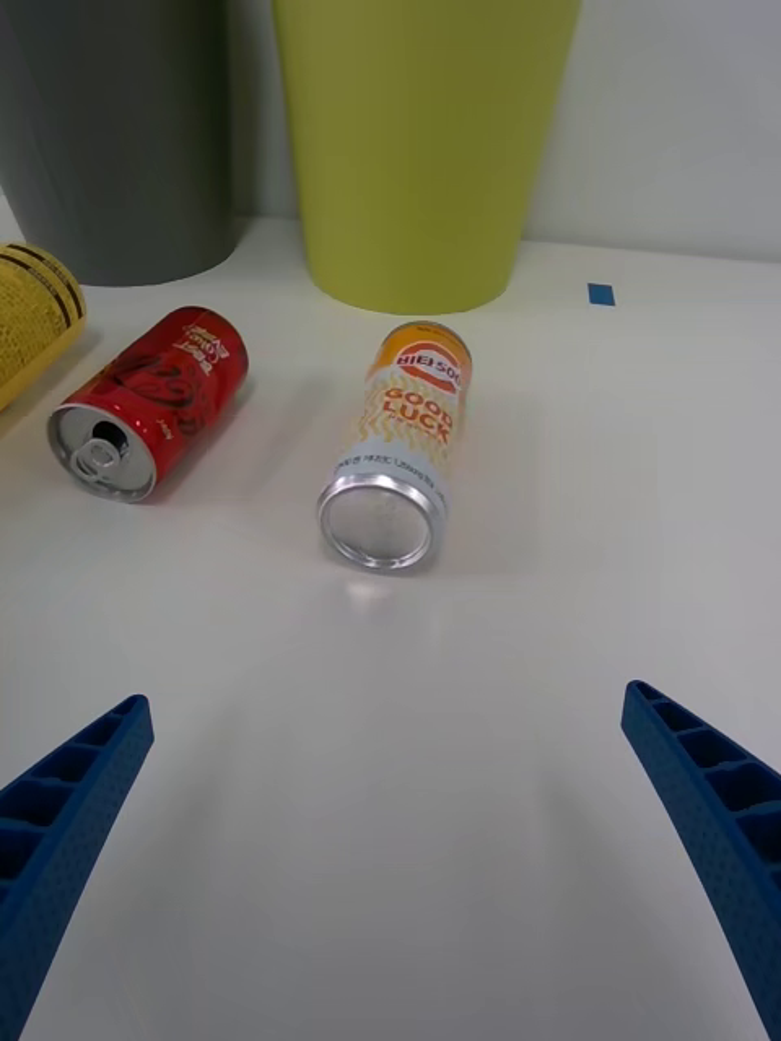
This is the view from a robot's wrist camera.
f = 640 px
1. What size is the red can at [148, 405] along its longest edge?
I'd guess 11.1 cm.
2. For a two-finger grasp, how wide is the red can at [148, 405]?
Around 5.2 cm, I'd say.
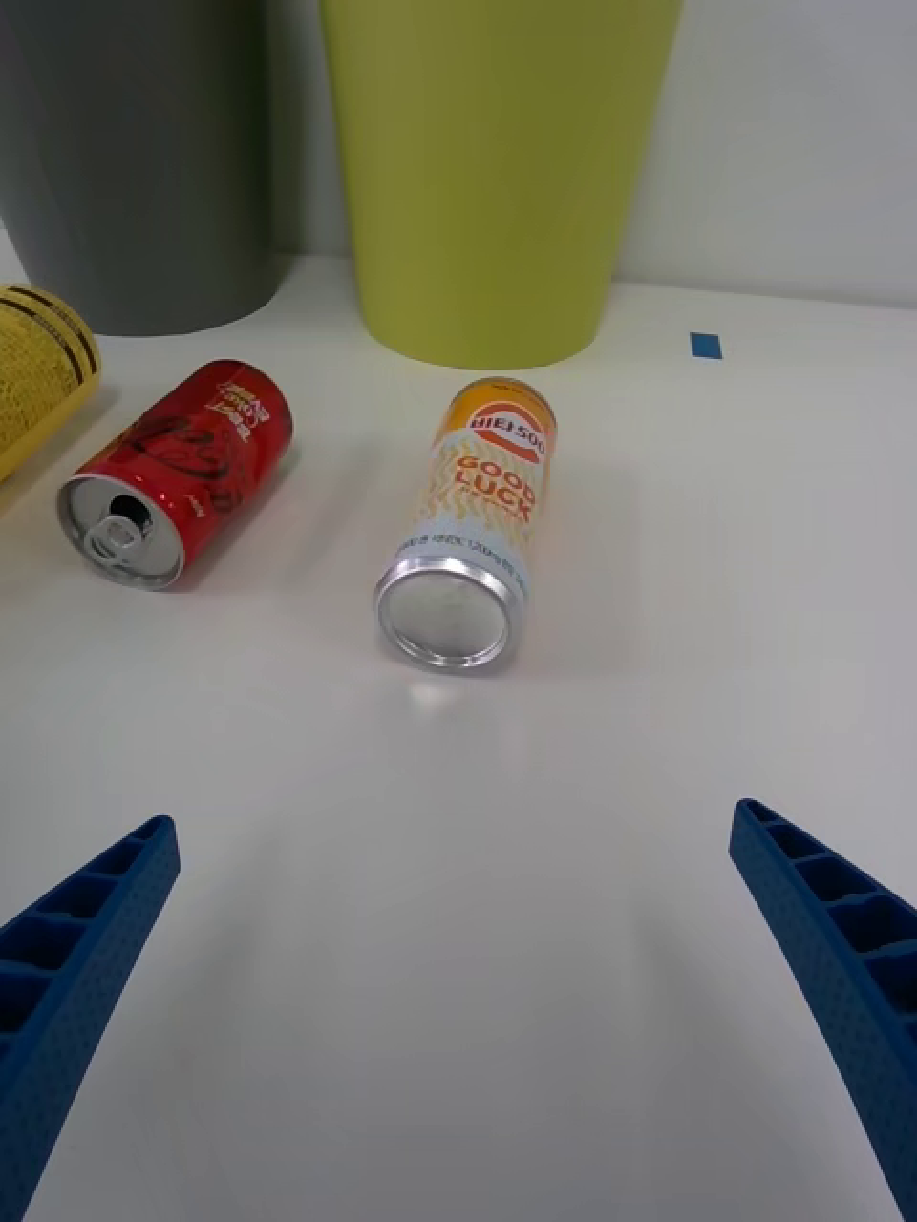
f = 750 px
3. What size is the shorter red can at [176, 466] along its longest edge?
I'd guess 11.1 cm.
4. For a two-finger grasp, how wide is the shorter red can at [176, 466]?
Around 5.3 cm, I'd say.
